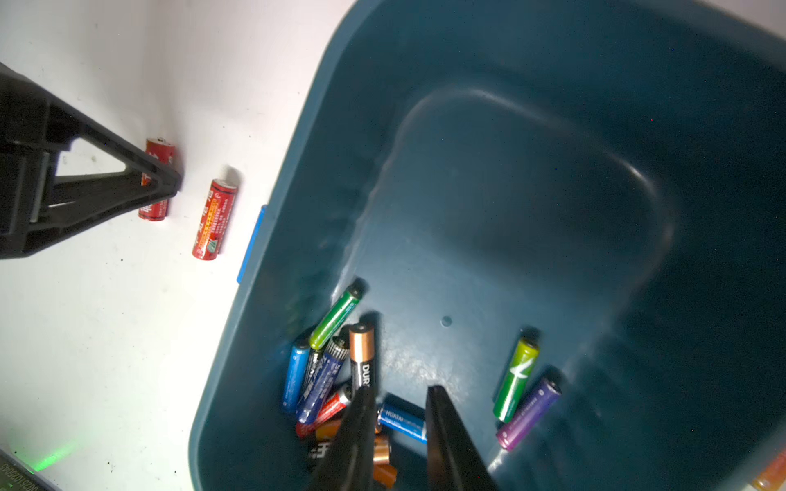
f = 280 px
Operator: For the gripper to line up with the purple battery seen at (529, 414), what vertical move in the end effector's frame is needed, in inches? Tell me briefly.
Robot: I'd say 2.1 inches down.
Operator: Is the green battery seen at (515, 378) on the left or right of the gripper as seen in the photo? Tell me briefly.
Robot: right
Operator: Quick check: fingertips to the purple battery seen at (529, 414), along the approach axis, how far, in inches? Tell me briefly.
Robot: It's 1.2 inches.
Operator: On which side, left or right, of the fingers is the purple battery seen at (529, 414)? Tell me briefly.
Robot: Easy: right.
Operator: How deep is the green battery seen at (515, 378) relative to the fingertips, in the gripper's pointing direction, in inches? Tell me briefly.
Robot: I'd say 1.5 inches.
